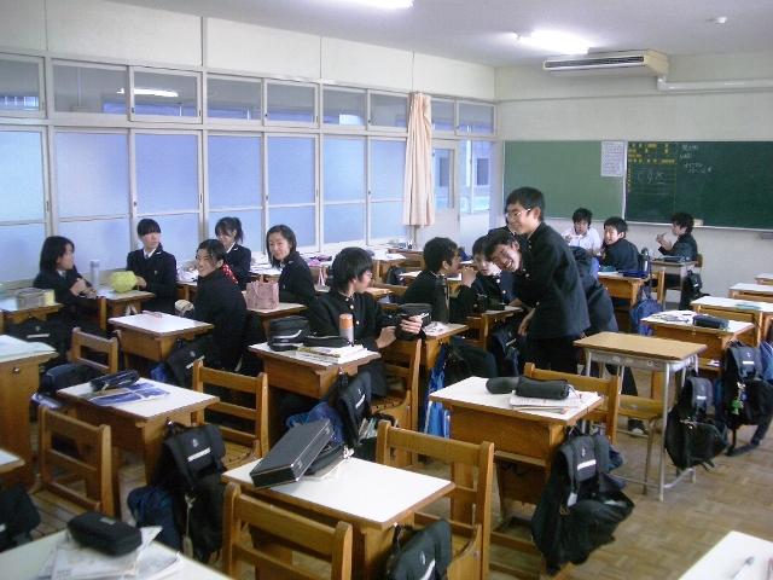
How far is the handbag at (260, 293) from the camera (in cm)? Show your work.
Endpoints: (244, 295), (278, 295)
True size: about 22.7 cm
Apparent size = 278 - 244 = 34 px
Focal length: about 780 px
Depth = focal length * true size / apparent size = 780 * 22.7 / 34 = 520.8 cm
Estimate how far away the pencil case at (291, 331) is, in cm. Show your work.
Endpoints: (268, 332), (310, 332)
True size: about 22.8 cm
Apparent size = 310 - 268 = 42 px
Depth = focal length * true size / apparent size = 780 * 22.8 / 42 = 423.4 cm
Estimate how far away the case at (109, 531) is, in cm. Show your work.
Endpoints: (67, 521), (140, 545)
True size: about 19.3 cm
Apparent size = sqrt((140 - 67)^2 + (545 - 521)^2) = 77 px
Depth = focal length * true size / apparent size = 780 * 19.3 / 77 = 195.5 cm
